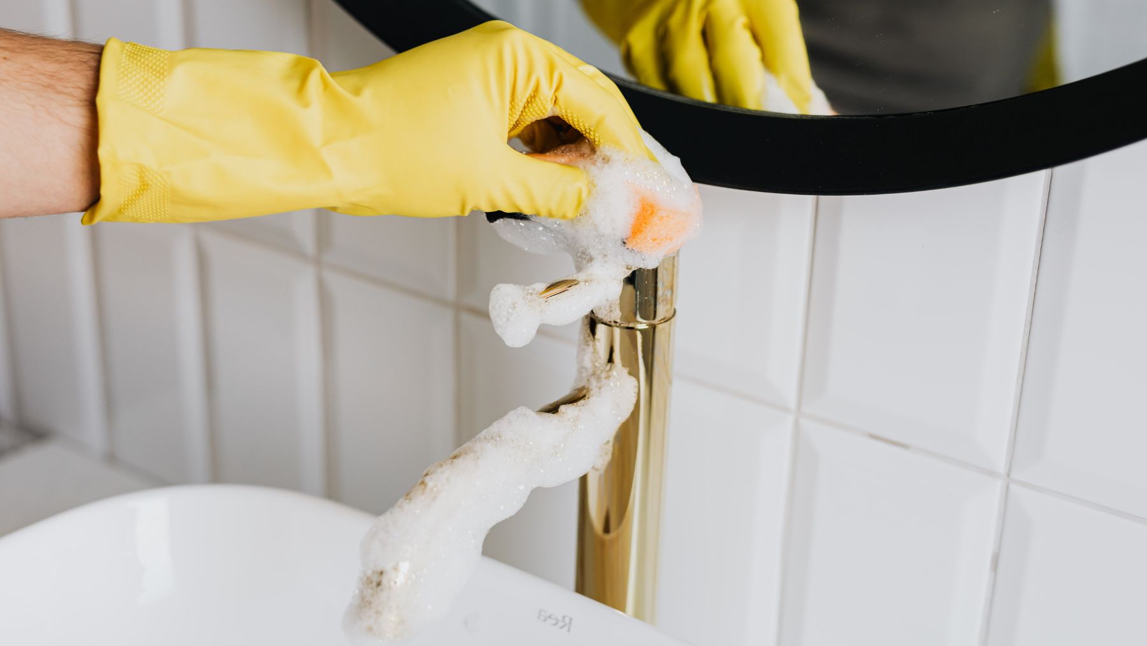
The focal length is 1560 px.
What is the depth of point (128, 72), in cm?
67.5
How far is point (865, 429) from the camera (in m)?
0.83
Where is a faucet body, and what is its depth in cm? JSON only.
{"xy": [631, 455], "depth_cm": 77.3}
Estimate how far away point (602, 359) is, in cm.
76.0
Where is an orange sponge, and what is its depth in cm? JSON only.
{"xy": [647, 208], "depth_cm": 71.8}
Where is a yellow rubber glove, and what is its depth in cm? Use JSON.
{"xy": [345, 131], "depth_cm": 69.5}
